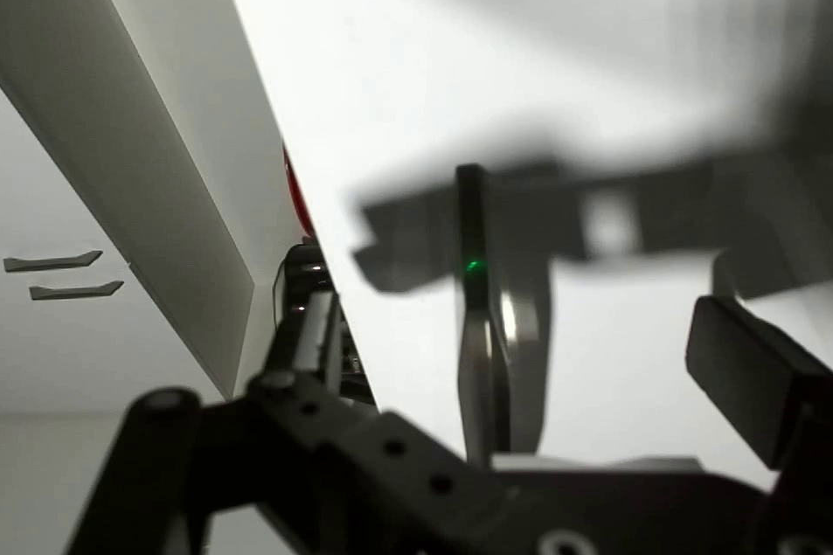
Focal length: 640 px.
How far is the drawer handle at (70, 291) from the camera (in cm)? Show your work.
True size ≈ 15.6 cm
Edge pixels: (30, 294), (119, 288)
Size in pixels = √((119 - 30)² + (294 - 288)²) = 89 px
Depth = focal length · true size / size in pixels = 640 · 15.6 / 89 = 112.2 cm
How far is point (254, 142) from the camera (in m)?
1.194
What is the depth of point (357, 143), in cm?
14.4
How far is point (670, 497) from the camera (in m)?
0.091
